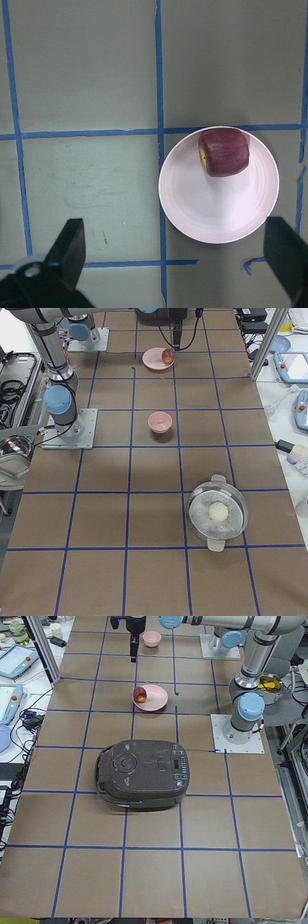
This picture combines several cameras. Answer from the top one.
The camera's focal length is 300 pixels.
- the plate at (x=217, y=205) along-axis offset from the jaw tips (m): 0.348
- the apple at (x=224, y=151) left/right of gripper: right
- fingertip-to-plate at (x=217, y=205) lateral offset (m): right 0.095
